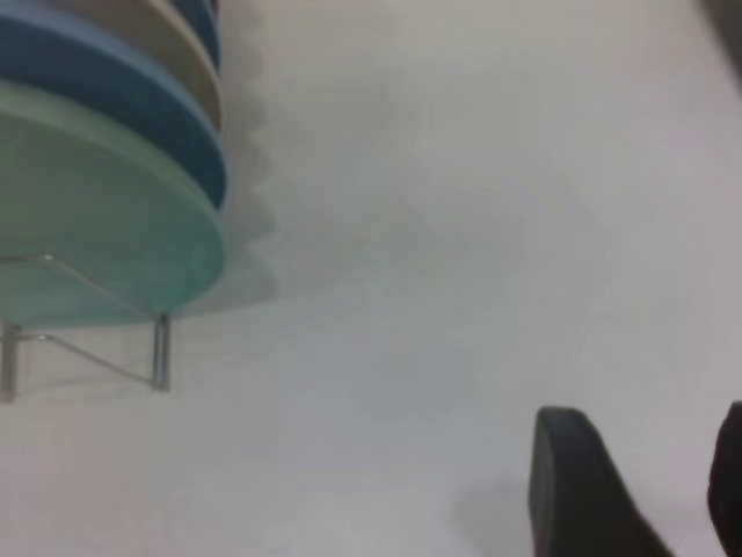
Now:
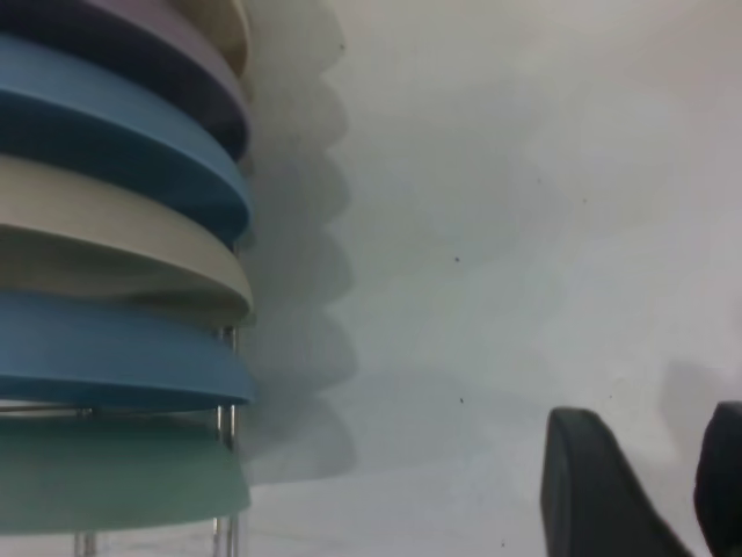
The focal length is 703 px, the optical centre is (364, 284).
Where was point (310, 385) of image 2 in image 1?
[236, 241]
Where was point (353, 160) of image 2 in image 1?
[272, 85]
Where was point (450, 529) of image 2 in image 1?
[354, 332]
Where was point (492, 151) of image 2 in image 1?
[378, 85]
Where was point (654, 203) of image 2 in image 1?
[485, 121]
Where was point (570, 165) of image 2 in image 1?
[431, 97]
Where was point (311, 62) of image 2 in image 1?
[236, 18]
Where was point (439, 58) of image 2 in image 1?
[338, 26]
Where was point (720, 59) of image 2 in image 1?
[519, 43]
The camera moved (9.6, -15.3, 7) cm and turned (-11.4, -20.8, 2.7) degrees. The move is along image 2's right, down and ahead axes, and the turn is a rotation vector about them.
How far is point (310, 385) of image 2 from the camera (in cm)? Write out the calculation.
In image 1: (236, 241)
Lens distortion: small
With the camera's turn undone = (236, 241) rotated by (11.4, 20.8, -2.7) degrees = (489, 96)
Parallax in y = 96 − 385 = -289 px
Pixels from centre = 96 − 284 = -188 px
Depth = (focal length × move down − pixels from centre × move ahead) / parallax = (703 × (-15.3) − (-188) × 7) / (-289) = (-10755.9 − (-1316)) / (-289) = -9439.9 / (-289) = 32.7 cm
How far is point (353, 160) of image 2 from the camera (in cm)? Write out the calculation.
In image 1: (272, 85)
Lens distortion: small
With the camera's turn undone = (272, 85) rotated by (11.4, 20.8, -2.7) degrees = (521, -85)
Parallax in y = -85 − 160 = -245 px
Pixels from centre = -85 − 284 = -369 px
Depth = (focal length × move down − pixels from centre × move ahead) / parallax = (703 × (-15.3) − (-369) × 7) / (-245) = (-10755.9 − (-2583)) / (-245) = -8172.9 / (-245) = 33.4 cm
